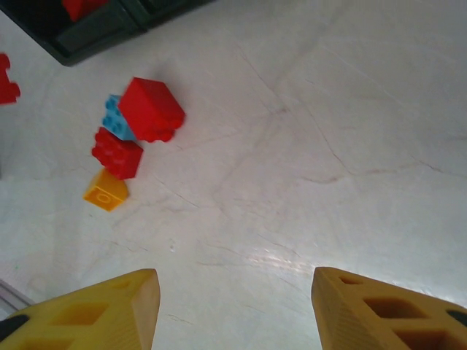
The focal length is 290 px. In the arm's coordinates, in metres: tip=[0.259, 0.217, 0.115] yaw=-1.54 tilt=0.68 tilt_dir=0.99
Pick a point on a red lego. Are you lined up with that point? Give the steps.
Red lego: at (148, 106)
Where the gripper would land if it went straight down: (327, 218)
Gap right in the image ≈ -0.123 m
Gap up in the image ≈ 0.077 m
Image right, in the arm's axes = (cos(yaw), sin(yaw)) = (cos(-1.54), sin(-1.54)) = (0.031, -1.000)
Image up, in the arm's axes = (-sin(yaw), cos(yaw)) = (1.000, 0.031)
Move = gap right * image right + gap up * image up = -0.123 * (0.031, -1.000) + 0.077 * (1.000, 0.031) = (0.073, 0.125) m
Goal = tip + move = (0.259, 0.217) + (0.073, 0.125) = (0.332, 0.342) m
Distance to move = sqrt(0.073^2 + 0.125^2) = 0.145 m
Lined up (within 0.02 m)? 0.145 >= 0.02, so no
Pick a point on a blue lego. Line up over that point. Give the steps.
Blue lego: at (114, 122)
Where the gripper would land if it went straight down: (327, 218)
Gap right in the image ≈ -0.186 m
Gap up in the image ≈ 0.071 m
Image right, in the arm's axes = (cos(yaw), sin(yaw)) = (cos(-1.54), sin(-1.54)) = (0.031, -1.000)
Image up, in the arm's axes = (-sin(yaw), cos(yaw)) = (1.000, 0.031)
Move = gap right * image right + gap up * image up = -0.186 * (0.031, -1.000) + 0.071 * (1.000, 0.031) = (0.065, 0.188) m
Goal = tip + move = (0.259, 0.217) + (0.065, 0.188) = (0.324, 0.405) m
Distance to move = sqrt(0.065^2 + 0.188^2) = 0.199 m
Lined up before moving (within 0.02 m)? 0.199 >= 0.02, so no
